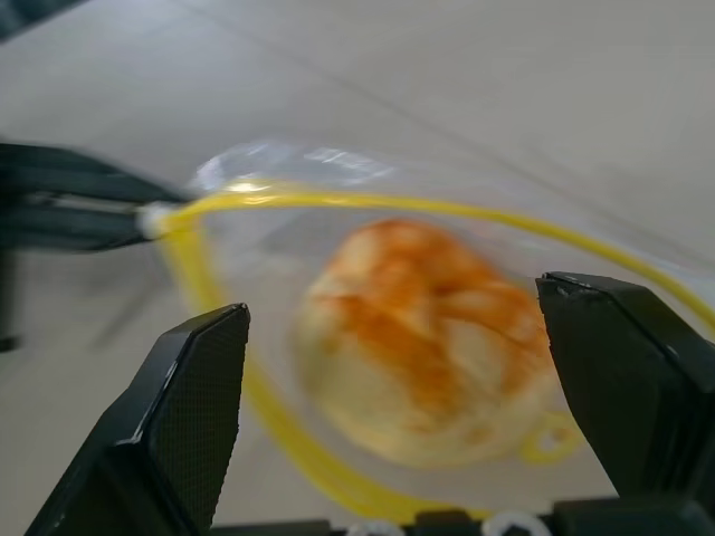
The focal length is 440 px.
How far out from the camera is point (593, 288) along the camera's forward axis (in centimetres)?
7.9

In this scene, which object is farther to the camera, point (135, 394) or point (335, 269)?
point (335, 269)

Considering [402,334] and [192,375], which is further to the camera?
[402,334]

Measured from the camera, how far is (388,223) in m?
0.13

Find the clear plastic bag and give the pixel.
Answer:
(280, 223)

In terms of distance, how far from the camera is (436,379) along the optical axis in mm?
101

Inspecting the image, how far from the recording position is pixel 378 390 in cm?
10.4

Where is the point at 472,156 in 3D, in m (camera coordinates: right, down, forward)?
(0.056, -0.052, 0.209)

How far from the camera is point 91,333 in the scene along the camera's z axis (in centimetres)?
19.5

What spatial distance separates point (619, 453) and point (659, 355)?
20 millimetres

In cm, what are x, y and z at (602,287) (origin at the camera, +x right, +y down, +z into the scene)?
(4.4, 0.4, 7.8)

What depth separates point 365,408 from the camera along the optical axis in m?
0.11

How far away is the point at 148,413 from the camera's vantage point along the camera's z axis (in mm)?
61

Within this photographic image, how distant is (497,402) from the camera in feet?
0.36

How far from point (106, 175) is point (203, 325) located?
9.3 cm

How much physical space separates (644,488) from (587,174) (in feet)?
0.50

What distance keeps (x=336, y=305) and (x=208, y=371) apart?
4.0 centimetres

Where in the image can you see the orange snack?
(430, 336)

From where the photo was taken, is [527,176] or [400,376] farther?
[527,176]
